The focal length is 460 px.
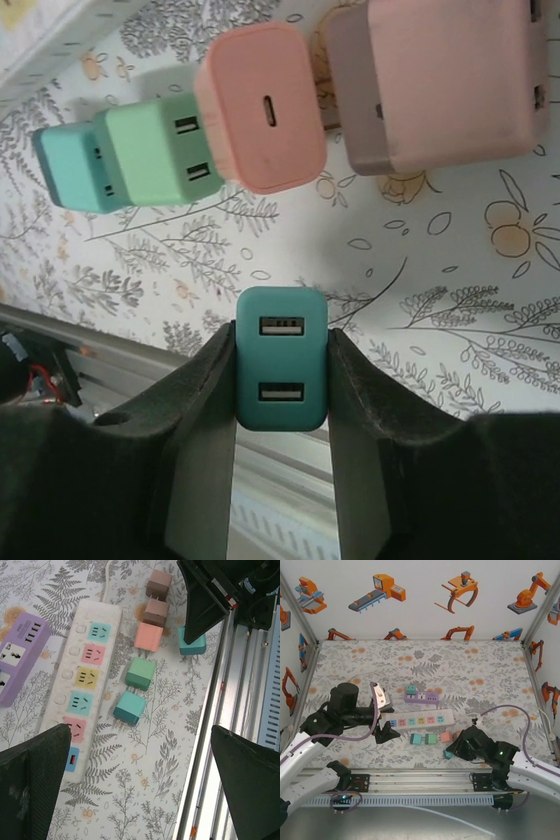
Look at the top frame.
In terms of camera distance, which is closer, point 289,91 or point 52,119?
point 289,91

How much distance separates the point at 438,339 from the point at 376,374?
6.8 centimetres

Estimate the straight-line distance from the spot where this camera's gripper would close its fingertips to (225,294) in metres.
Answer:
0.083

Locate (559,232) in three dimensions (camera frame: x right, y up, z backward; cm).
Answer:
(7.6, 1.3, -12.2)

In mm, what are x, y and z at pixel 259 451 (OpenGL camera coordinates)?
(-12, -103, -274)

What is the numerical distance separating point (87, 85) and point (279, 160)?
152 mm

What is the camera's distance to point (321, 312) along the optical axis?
0.128m

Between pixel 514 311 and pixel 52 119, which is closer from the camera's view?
pixel 514 311

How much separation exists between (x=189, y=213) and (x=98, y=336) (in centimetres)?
18.6

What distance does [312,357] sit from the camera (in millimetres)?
126

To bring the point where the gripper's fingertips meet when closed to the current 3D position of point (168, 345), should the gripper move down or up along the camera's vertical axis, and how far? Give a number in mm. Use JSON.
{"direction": "down", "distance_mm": 22}

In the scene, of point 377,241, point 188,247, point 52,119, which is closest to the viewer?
point 377,241

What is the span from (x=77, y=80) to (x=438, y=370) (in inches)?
8.56

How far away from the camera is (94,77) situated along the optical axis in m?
0.220

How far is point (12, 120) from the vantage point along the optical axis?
29.3 cm

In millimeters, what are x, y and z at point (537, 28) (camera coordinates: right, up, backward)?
(53, 52, -92)

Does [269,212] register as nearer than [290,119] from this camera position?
No

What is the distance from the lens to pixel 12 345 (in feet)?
1.495

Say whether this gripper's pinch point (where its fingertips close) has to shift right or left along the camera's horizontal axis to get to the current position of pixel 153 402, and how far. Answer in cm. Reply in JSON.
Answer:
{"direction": "left", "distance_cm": 2.5}

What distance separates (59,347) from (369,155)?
380 mm

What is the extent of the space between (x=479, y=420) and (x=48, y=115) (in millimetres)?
291

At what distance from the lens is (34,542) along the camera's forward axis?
0.032 metres

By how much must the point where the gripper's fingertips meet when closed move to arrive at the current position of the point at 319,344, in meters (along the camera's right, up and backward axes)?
(0.010, 0.001, 0.023)

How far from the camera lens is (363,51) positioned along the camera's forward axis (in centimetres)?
10.7

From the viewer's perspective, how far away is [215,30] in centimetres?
16.5

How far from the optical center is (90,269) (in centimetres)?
31.2

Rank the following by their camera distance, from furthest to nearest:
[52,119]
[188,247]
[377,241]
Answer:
[52,119], [188,247], [377,241]
